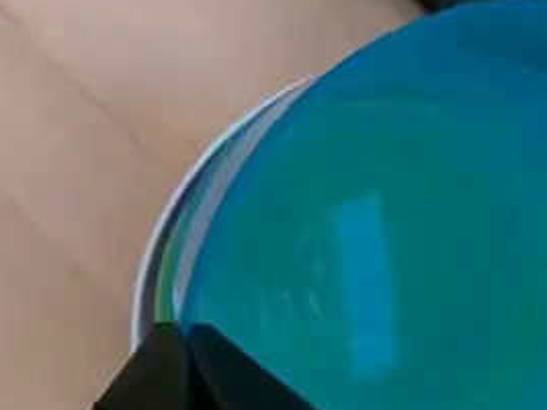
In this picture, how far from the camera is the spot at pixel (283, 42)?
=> It's roughly 25.0 centimetres from the lens.
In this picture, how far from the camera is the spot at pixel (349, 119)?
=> It's roughly 14.5 centimetres from the lens.
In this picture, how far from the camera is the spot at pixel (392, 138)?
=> It's roughly 14.8 centimetres from the lens.
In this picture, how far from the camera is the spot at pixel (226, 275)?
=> It's roughly 14.3 centimetres from the lens.
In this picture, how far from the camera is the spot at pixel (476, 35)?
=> It's roughly 14.4 centimetres from the lens.
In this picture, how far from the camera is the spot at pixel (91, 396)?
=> It's roughly 25.6 centimetres from the lens.
